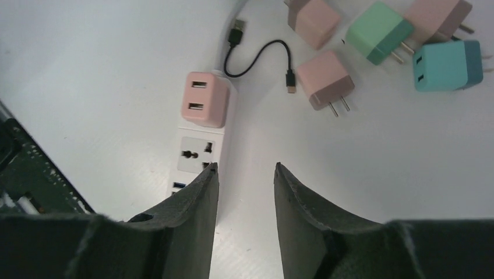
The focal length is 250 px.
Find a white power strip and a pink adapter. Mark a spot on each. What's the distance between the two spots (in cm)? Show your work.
White power strip: at (203, 142), depth ≈ 24.4 cm
Pink adapter: at (326, 81), depth ≈ 23.6 cm
Difference across the image ≈ 13.1 cm
Depth difference = 24.4 - 23.6 = 0.8 cm
Total distance = sqrt(difference across the image^2 + depth difference^2) = sqrt(13.1^2 + 0.8^2) = 13.1 cm
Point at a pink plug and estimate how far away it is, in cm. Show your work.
Position in the image: (206, 94)
Edge pixels: (183, 96), (227, 103)
Apparent size = sqrt((227 - 183)^2 + (103 - 96)^2) = 45 px
Actual size ≈ 3.9 cm
Distance from the camera = focal length * actual size / apparent size = 250 * 3.9 / 45 = 21.7 cm
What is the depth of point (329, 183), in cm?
25.3
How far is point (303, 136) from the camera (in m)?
0.261
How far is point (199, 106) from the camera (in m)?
0.205
